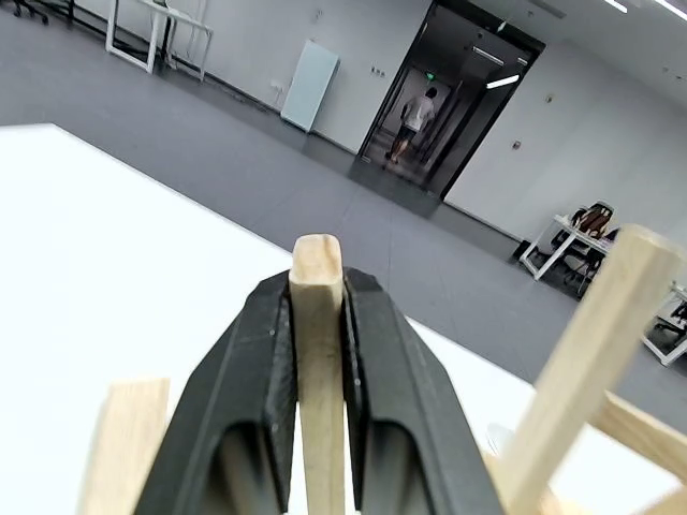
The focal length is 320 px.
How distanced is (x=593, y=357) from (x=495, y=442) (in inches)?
7.73

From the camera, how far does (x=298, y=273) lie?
0.08 metres

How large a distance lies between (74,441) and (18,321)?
108 mm

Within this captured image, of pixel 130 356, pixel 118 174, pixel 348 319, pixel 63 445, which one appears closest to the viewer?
pixel 348 319

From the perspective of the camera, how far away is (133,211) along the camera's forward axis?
0.41 metres

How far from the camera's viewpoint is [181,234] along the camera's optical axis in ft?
1.36

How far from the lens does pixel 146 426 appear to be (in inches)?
8.35

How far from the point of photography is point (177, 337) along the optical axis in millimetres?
281

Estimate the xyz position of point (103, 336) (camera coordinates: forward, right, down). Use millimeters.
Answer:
(252, -184, 50)

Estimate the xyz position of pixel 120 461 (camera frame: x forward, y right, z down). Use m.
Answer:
(0.190, -0.129, 0.112)

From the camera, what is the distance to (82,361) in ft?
0.75

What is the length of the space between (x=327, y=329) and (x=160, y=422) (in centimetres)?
20.0

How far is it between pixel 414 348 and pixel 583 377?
7.94 inches

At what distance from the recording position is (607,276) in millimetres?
200

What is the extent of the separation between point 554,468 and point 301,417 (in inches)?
8.74

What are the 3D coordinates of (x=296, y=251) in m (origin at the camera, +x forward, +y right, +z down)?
(0.087, -0.012, -0.005)

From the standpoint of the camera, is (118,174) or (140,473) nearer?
(140,473)

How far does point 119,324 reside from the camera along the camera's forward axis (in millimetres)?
267

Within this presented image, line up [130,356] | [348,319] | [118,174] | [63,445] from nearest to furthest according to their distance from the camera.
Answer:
[348,319]
[63,445]
[130,356]
[118,174]

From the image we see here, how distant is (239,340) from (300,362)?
0.068ft

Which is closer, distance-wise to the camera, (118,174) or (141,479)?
(141,479)

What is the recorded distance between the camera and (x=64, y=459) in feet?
0.59

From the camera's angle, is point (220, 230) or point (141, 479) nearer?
point (141, 479)
